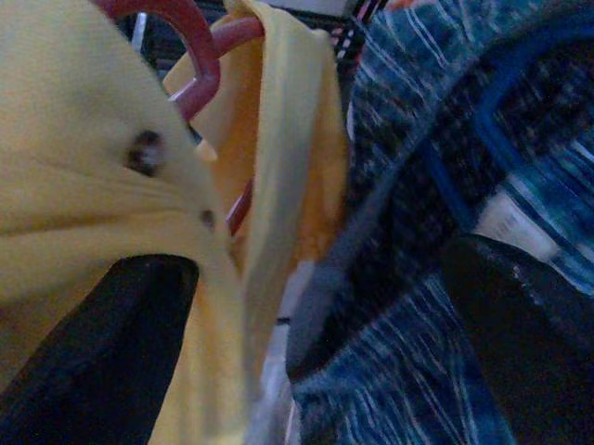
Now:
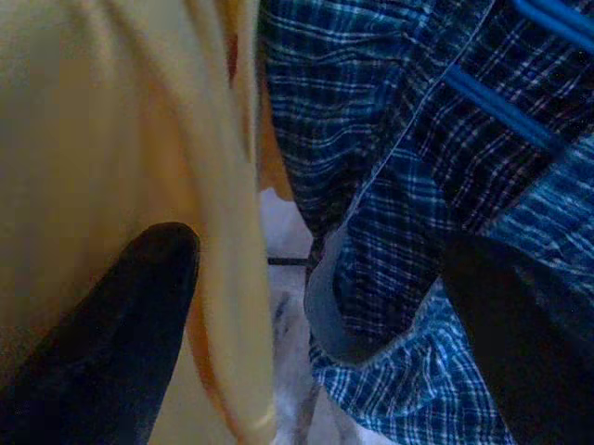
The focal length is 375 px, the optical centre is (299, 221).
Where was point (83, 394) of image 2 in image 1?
on the gripper
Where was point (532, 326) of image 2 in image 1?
on the gripper
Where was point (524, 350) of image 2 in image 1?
on the gripper
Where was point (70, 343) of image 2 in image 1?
on the gripper
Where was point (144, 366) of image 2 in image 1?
on the gripper
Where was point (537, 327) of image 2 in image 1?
on the gripper
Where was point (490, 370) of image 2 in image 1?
on the gripper
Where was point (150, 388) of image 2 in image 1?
on the gripper
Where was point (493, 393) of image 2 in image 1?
on the gripper
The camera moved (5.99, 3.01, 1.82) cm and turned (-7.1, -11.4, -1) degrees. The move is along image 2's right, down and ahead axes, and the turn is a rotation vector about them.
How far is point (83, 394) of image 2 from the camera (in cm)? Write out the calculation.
In image 1: it moves with the camera, so can't triangulate
Estimated depth ≈ 5.5 cm
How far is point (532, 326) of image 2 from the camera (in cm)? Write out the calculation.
In image 1: it moves with the camera, so can't triangulate
Estimated depth ≈ 7.2 cm
